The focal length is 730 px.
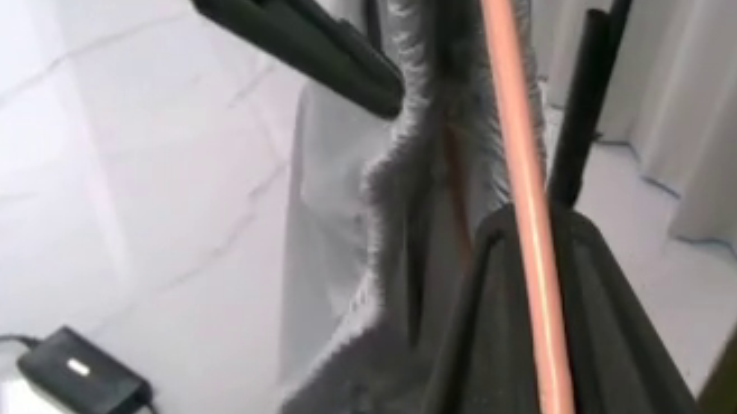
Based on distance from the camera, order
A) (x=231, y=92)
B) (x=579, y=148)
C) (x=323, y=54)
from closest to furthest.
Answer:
(x=323, y=54) → (x=579, y=148) → (x=231, y=92)

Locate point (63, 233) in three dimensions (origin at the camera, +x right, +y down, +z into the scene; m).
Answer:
(-0.621, 0.059, 1.596)

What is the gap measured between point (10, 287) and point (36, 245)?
4.69 inches

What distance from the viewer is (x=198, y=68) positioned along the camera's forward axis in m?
2.10

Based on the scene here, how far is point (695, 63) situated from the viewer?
149.8 cm

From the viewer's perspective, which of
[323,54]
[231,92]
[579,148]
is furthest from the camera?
[231,92]

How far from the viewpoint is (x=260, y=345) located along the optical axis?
1382 mm

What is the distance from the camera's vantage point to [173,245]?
5.190ft

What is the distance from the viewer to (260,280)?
1.51 meters

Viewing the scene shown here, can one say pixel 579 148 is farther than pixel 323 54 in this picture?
Yes

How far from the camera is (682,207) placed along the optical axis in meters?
1.56

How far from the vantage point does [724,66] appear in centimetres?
142.6

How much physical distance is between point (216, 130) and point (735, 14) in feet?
4.03

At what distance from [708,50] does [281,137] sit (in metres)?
1.03

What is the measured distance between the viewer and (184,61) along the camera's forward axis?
212.0 centimetres

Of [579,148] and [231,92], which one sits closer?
[579,148]

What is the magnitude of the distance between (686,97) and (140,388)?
1.25 m

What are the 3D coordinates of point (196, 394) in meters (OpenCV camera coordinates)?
(-0.295, 0.330, 1.301)

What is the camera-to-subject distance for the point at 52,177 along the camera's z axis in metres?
1.73

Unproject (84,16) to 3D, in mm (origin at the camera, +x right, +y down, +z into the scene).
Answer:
(-819, -554, 2278)

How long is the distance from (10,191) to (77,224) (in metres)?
0.19

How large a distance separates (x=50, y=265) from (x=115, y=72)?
71.3 cm
